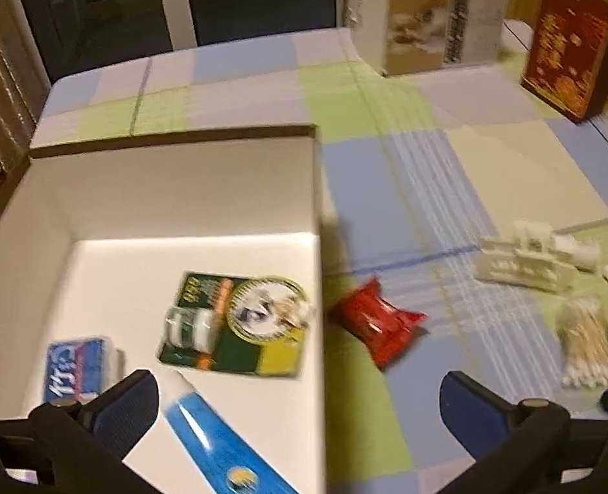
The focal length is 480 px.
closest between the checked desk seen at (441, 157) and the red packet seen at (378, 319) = The red packet.
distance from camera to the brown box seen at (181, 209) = 41cm.
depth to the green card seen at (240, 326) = 38cm.
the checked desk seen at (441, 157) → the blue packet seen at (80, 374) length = 41cm.
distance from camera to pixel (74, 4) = 235cm.
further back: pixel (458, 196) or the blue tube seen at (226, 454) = Pixel (458, 196).
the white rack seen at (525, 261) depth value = 36cm.
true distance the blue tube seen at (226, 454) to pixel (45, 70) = 188cm.
